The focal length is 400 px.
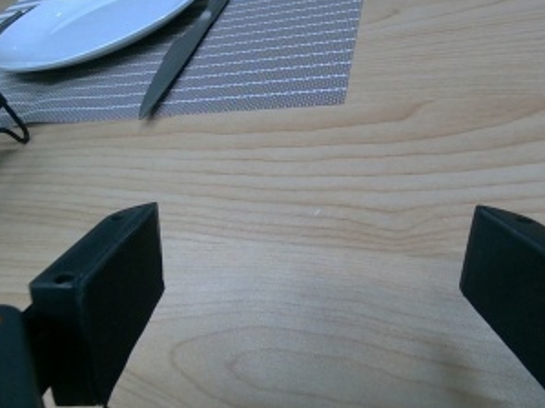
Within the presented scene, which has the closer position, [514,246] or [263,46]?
[514,246]

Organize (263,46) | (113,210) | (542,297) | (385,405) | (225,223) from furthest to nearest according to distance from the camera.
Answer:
(263,46) → (113,210) → (225,223) → (385,405) → (542,297)

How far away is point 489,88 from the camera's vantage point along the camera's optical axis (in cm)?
17.7

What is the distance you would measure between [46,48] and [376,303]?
344 millimetres

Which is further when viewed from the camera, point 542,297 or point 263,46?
point 263,46

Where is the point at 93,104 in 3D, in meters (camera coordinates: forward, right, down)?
(0.257, -0.116, -0.065)

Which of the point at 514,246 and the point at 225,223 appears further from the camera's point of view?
the point at 225,223

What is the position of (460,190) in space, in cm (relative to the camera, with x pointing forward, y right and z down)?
(14.5, 6.9, -0.5)

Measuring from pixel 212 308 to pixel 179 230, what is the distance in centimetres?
4.2

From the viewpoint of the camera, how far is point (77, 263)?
7.2 cm

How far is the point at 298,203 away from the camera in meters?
0.160

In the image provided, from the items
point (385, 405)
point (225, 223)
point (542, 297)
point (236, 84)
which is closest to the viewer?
point (542, 297)

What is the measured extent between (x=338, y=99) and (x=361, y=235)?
8.5 cm

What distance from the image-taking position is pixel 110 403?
12.4 centimetres

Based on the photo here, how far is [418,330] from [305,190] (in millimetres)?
71

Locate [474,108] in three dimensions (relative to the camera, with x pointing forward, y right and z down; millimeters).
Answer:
(171, 87, -41)

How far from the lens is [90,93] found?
0.268 metres

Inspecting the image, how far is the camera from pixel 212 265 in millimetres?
150

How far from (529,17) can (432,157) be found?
0.113 metres

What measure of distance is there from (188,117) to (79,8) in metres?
0.258

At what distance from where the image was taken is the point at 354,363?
11.4cm

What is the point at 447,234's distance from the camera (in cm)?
13.5

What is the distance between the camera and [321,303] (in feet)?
0.424
